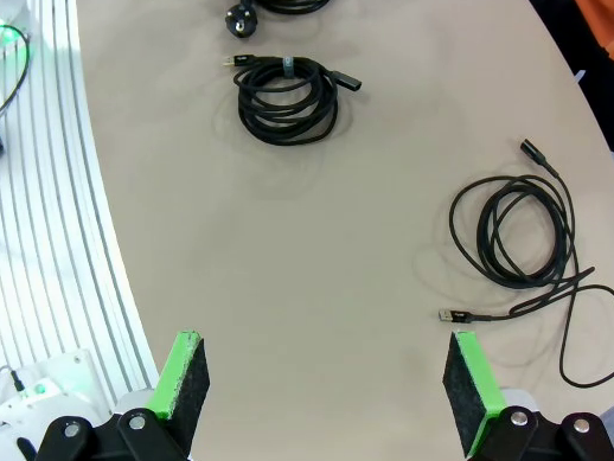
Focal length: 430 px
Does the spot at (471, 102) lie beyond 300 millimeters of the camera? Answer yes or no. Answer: Yes.
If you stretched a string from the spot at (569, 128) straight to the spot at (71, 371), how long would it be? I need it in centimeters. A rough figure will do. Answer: Just about 74 centimeters.
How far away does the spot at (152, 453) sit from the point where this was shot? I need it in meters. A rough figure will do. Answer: Maybe 0.09 meters.
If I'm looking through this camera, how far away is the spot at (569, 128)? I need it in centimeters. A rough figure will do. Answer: Its depth is about 46 centimeters.
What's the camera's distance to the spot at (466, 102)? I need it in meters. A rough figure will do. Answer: About 0.46 meters from the camera.
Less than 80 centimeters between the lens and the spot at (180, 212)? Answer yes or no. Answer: Yes.
